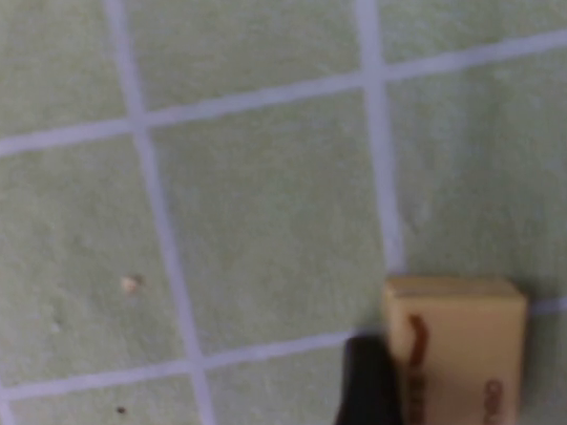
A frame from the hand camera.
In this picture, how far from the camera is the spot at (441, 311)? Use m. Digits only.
0.104
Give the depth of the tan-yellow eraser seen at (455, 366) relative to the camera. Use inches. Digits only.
4.2
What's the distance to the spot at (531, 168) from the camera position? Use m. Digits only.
0.107
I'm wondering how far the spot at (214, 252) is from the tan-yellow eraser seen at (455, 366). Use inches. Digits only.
1.7
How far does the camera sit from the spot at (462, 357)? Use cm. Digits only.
10.6
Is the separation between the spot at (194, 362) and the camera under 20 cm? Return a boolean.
True
